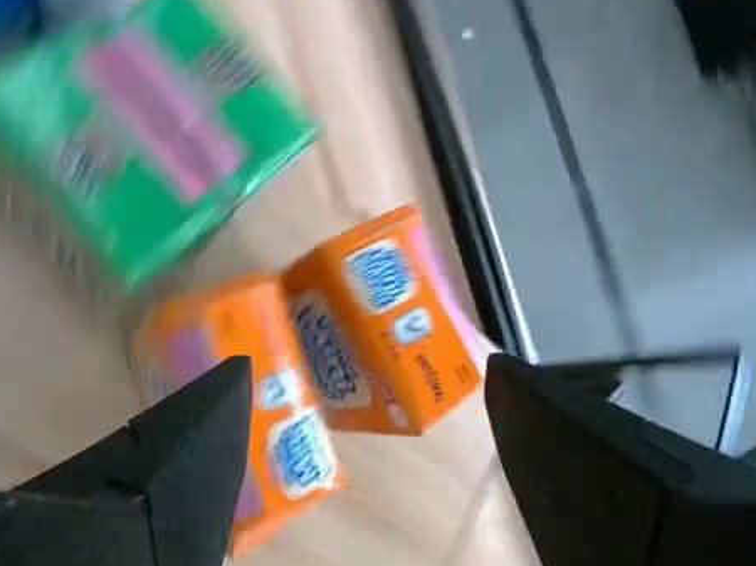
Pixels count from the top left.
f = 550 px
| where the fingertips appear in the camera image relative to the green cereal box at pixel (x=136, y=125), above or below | below |
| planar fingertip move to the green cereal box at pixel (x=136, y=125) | 0.066 m left, 0.043 m up |
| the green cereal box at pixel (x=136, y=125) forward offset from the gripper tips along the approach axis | 0.070 m |
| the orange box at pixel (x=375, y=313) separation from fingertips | 0.073 m |
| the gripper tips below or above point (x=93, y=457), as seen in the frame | above |
